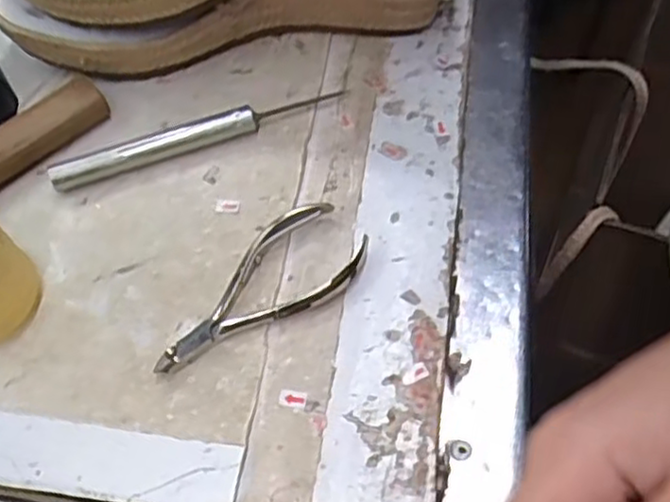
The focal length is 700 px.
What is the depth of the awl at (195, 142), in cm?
33.8
